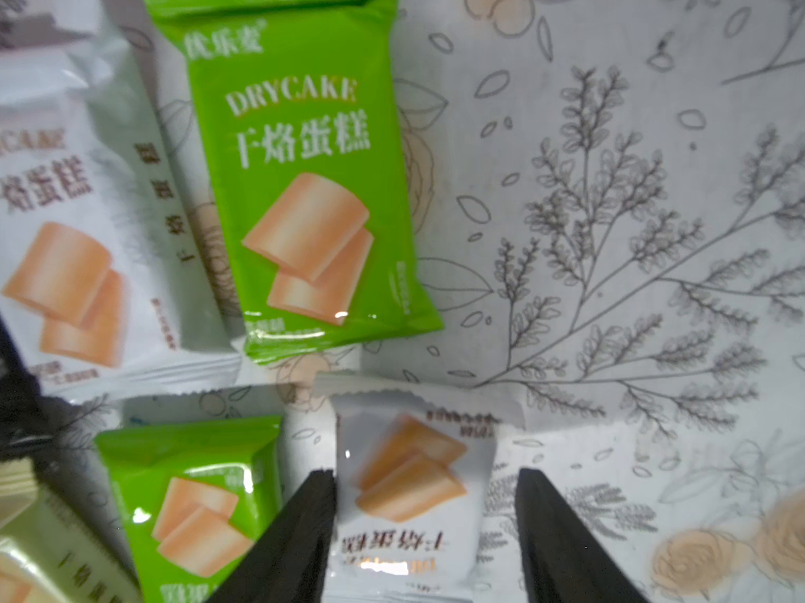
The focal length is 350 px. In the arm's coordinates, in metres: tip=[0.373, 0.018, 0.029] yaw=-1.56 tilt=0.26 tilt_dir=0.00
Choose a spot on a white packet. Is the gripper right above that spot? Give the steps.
White packet: pixel (414, 459)
Spot straight below the gripper: (427, 489)
Error right in the picture ≈ -0.004 m
Error up in the picture ≈ 0.010 m
Picture right, in the arm's axes = (cos(yaw), sin(yaw)) = (cos(-1.56), sin(-1.56)) = (0.011, -1.000)
Picture up, in the arm's axes = (-sin(yaw), cos(yaw)) = (1.000, 0.011)
Move = error right × picture right + error up × picture up = -0.004 × (0.011, -1.000) + 0.010 × (1.000, 0.011) = (0.010, 0.004) m
Goal = tip + move = (0.373, 0.018) + (0.010, 0.004) = (0.383, 0.022) m
Length of the move = √(0.010² + 0.004²) = 0.011 m
Lined up (within 0.02 m)? 0.011 < 0.02, so yes
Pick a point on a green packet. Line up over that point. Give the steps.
Green packet: pixel (193, 475)
Spot straight below the gripper: (427, 489)
Error right in the picture ≈ -0.063 m
Error up in the picture ≈ 0.004 m
Picture right, in the arm's axes = (cos(yaw), sin(yaw)) = (cos(-1.56), sin(-1.56)) = (0.011, -1.000)
Picture up, in the arm's axes = (-sin(yaw), cos(yaw)) = (1.000, 0.011)
Move = error right × picture right + error up × picture up = -0.063 × (0.011, -1.000) + 0.004 × (1.000, 0.011) = (0.003, 0.063) m
Goal = tip + move = (0.373, 0.018) + (0.003, 0.063) = (0.376, 0.081) m
Length of the move = √(0.003² + 0.063²) = 0.063 m
Lined up before moving (within 0.02 m)? 0.063 ≥ 0.02, so no
